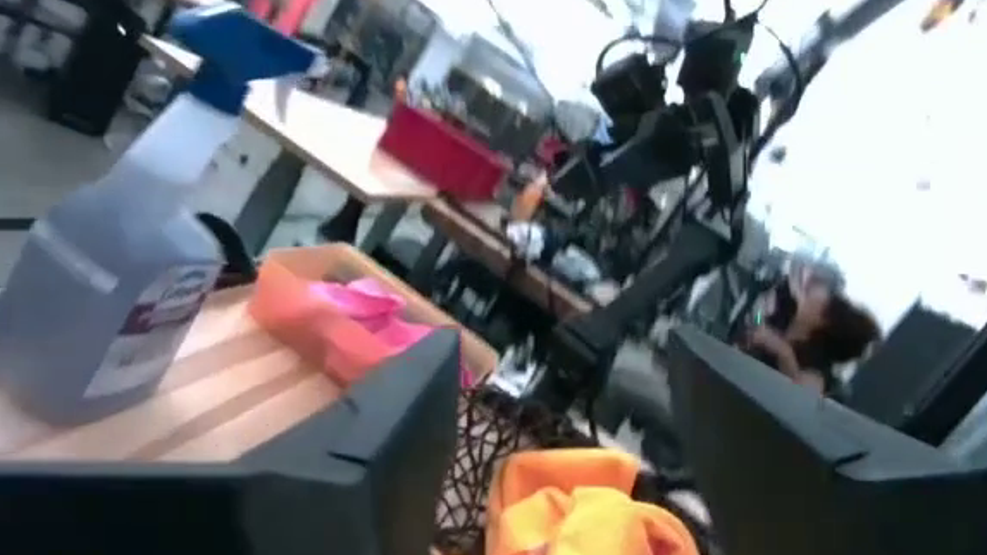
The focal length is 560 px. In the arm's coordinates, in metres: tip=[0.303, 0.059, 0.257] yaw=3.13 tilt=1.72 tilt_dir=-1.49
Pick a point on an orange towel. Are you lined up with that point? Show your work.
Orange towel: pixel (564, 514)
Going straight down, the gripper lands: below the picture
Offset right in the picture ≈ 0.149 m
Offset up in the picture ≈ 0.290 m
Picture right, in the arm's axes = (cos(yaw), sin(yaw)) = (cos(3.13), sin(3.13)) = (-1.000, 0.012)
Picture up, in the arm's axes = (-sin(yaw), cos(yaw)) = (-0.012, -1.000)
Move = offset right * picture right + offset up * picture up = 0.149 * (-1.000, 0.012) + 0.290 * (-0.012, -1.000) = (-0.152, -0.288) m
New position = tip + move = (0.303, 0.059) + (-0.152, -0.288) = (0.151, -0.229) m
Length of the move = sqrt((-0.152)^2 + (-0.288)^2) = 0.326 m
Lined up (within 0.02 m)? 0.326 >= 0.02, so no
